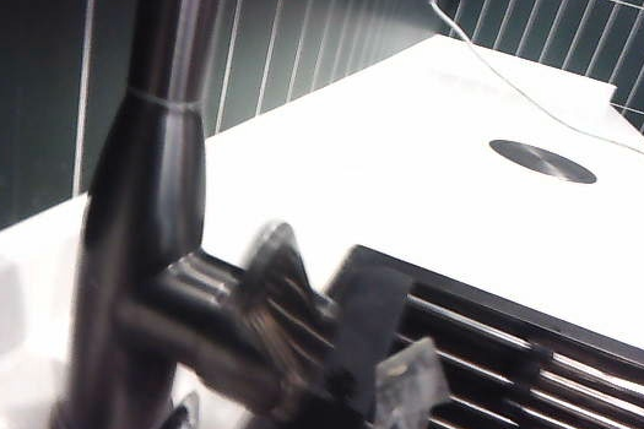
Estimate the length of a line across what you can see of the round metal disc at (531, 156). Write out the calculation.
Physical span ~ 16.4 cm
Edge pixels: (489, 143), (595, 178)
Span in pixels = sqrt((595 - 489)**2 + (178 - 143)**2) = 112 px
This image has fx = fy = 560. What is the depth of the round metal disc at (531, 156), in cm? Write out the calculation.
Depth = focal length * physical span / span in pixels = 560 * 16.4 / 112 = 82.0 cm
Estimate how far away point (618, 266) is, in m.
0.545
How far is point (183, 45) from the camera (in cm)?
16.5
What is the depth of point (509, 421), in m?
0.393
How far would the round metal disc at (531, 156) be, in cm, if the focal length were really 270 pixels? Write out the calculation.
Depth = focal length * physical span / span in pixels = 270 * 16.4 / 112 = 39.5 cm
